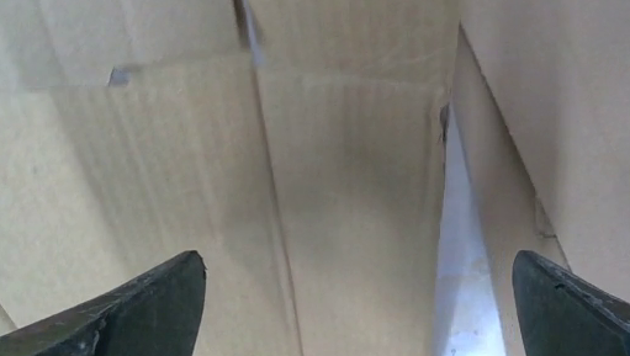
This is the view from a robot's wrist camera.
How much greater is the camera distance to the box panels near <343, 197> than to the spot at pixel <613, 91> (inches)?
about 2 inches
Along the camera's viewing axis, how much farther is the spot at pixel <441, 283> than the spot at pixel <94, 324> (inches)?
about 5 inches
How long would a straight line from the spot at pixel <613, 91> to the box panels near <343, 197> be (inches)?
about 4 inches
At what distance from the camera does the spot at pixel <607, 233> appear (inches)?
about 7 inches
Could you figure out which of the spot at pixel <21, 4> and the spot at pixel <529, 12> is farther away?
the spot at pixel <21, 4>
Work out how far the spot at pixel <504, 333> is from the camera's viewpoint. Give it in inches.
about 8 inches
